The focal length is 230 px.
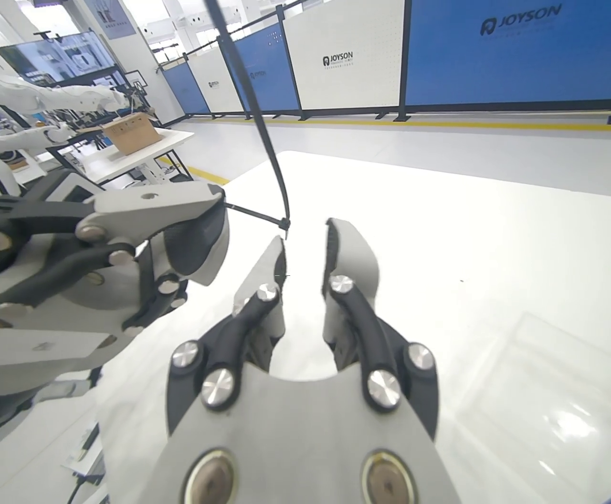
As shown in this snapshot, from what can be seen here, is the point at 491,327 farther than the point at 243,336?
Yes

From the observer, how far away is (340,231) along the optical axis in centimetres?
11.0

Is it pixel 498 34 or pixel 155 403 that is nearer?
pixel 155 403

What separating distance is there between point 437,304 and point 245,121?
3.83 metres

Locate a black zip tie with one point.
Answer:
[267,138]

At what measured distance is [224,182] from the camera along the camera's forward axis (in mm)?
2077

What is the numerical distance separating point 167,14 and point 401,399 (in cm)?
610.7

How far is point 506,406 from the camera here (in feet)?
0.56

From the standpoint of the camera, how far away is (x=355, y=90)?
2260mm

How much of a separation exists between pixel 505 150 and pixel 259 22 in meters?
2.91

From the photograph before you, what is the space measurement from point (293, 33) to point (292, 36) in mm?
34

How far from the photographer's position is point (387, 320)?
0.782 ft

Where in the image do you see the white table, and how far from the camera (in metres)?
[477,248], 0.272 metres

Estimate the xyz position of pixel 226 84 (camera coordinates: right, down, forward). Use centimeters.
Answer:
(-130.5, -246.5, 332.3)

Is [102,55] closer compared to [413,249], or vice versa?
[413,249]

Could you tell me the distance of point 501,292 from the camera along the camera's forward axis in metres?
0.23

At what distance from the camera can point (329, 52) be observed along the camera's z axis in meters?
2.18

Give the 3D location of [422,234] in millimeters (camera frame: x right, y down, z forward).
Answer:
(162, -11, 309)

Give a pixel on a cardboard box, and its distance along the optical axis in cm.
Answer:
(129,128), 124.6 cm

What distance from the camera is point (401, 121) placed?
207.9 cm
